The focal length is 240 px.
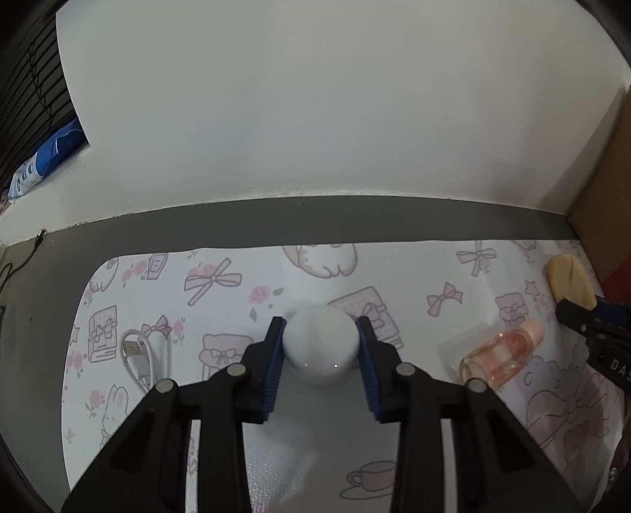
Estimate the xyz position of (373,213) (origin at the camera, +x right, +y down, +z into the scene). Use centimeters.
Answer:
(4.3, -3.2, 17.7)

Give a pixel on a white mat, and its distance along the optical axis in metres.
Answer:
(413, 276), 0.145 metres

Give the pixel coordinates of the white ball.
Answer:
(319,343)

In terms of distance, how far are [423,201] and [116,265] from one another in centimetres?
26.5

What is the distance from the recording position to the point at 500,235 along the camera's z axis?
6.46 inches

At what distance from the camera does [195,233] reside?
17.0 cm

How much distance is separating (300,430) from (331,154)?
16.9 centimetres

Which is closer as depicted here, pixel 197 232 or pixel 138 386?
pixel 138 386

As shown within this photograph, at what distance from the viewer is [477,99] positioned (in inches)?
4.41

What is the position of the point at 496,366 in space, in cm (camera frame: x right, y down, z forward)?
(9.2, 5.5, 8.9)

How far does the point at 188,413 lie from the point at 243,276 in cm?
9.5

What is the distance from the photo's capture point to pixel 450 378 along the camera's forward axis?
106 millimetres

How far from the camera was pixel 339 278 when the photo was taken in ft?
0.477

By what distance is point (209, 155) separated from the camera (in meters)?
0.154

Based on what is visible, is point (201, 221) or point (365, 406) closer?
point (365, 406)

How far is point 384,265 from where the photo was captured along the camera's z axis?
150 millimetres

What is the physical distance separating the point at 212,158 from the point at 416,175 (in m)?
0.156

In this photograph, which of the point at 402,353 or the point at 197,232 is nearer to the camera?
the point at 402,353

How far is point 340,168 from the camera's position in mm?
170
